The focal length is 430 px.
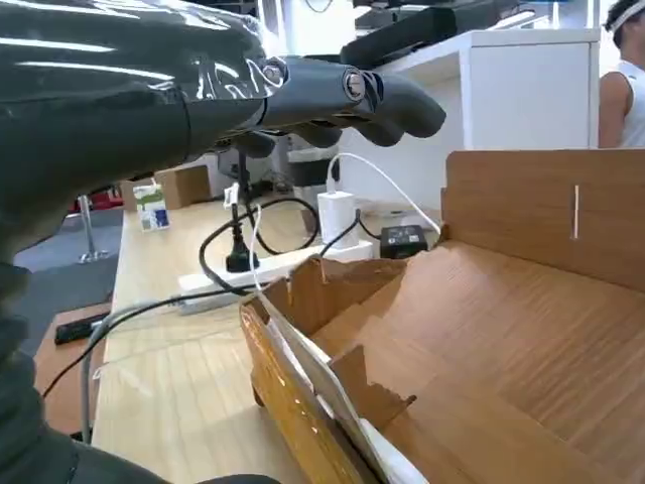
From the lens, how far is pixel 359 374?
0.160 m

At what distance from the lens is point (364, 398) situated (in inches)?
6.34

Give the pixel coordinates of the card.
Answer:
(327, 389)

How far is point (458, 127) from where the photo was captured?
61.6cm

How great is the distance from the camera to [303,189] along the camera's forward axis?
662 millimetres

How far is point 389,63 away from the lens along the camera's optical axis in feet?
1.745

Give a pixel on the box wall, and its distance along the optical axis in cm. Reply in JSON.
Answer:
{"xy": [274, 372], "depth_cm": 19.4}

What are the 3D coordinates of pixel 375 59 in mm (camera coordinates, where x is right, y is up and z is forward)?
(66, 226, 536)

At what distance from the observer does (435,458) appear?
142 mm

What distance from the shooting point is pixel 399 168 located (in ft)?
2.513

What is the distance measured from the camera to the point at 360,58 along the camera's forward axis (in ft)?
1.795
